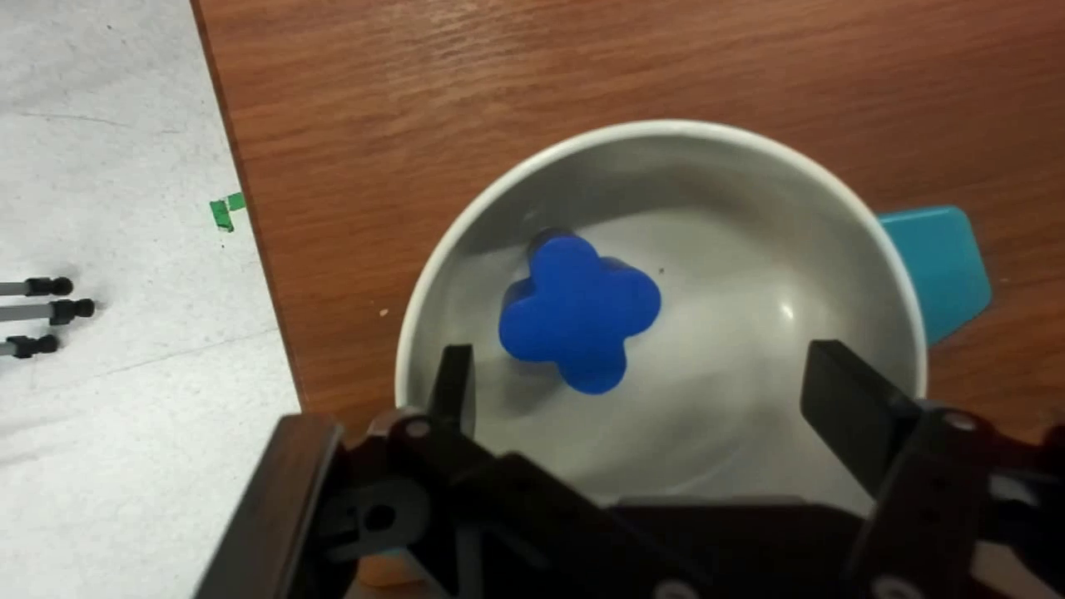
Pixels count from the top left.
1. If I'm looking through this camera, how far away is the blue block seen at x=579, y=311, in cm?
17.4 cm
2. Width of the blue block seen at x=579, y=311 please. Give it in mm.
36 mm
